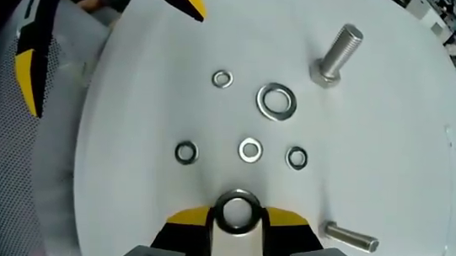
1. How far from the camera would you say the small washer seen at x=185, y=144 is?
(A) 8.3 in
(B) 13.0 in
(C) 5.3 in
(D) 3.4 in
C
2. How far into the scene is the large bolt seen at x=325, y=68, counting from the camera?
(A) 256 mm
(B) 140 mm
B
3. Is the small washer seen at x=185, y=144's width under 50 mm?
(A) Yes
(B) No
A
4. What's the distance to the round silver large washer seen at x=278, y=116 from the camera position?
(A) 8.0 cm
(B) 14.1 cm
B
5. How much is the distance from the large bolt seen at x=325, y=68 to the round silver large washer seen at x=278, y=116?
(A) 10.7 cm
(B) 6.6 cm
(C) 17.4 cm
B
